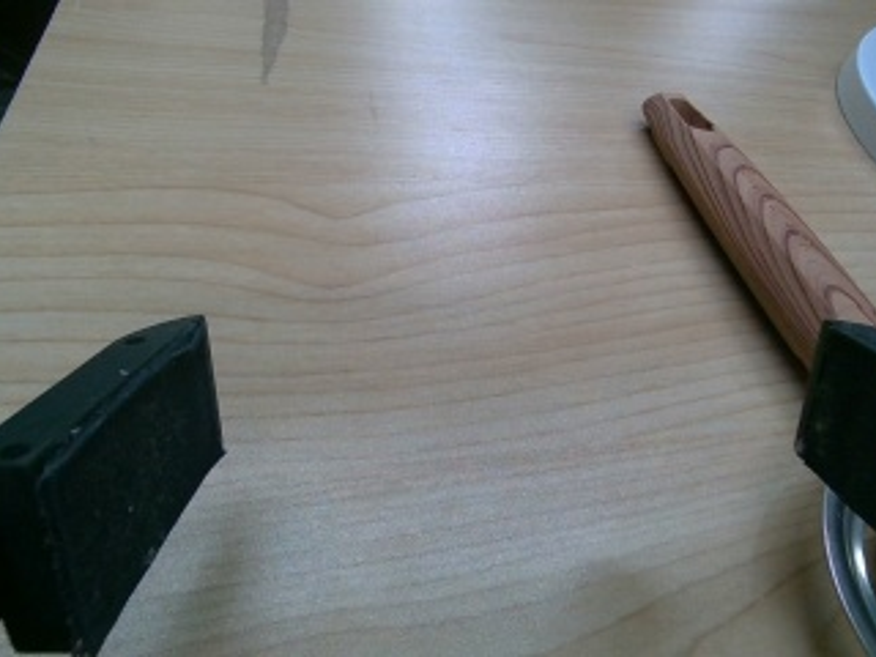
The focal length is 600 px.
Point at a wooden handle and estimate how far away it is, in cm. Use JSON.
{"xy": [803, 286], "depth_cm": 14.4}
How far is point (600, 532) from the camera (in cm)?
11.6
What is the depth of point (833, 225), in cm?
18.8
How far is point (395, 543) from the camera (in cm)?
11.0
